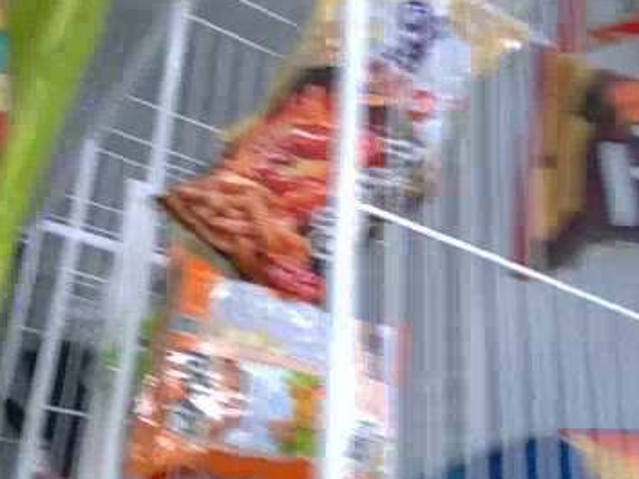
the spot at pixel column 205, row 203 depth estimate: 57 cm.
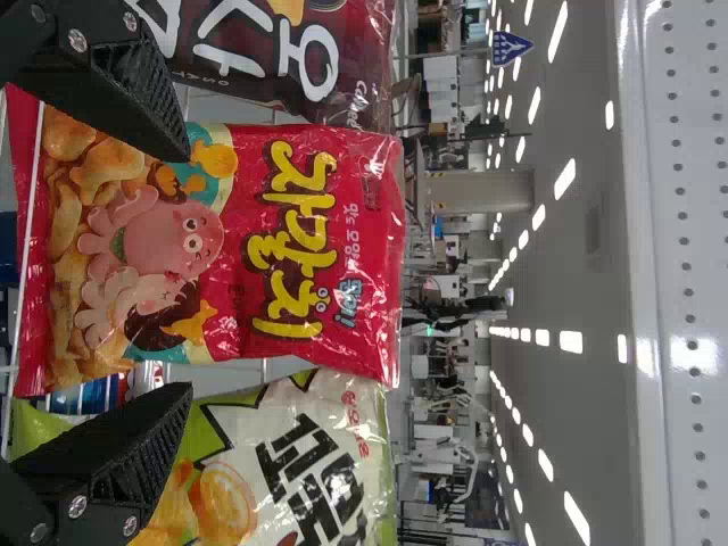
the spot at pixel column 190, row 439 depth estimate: 27 cm.
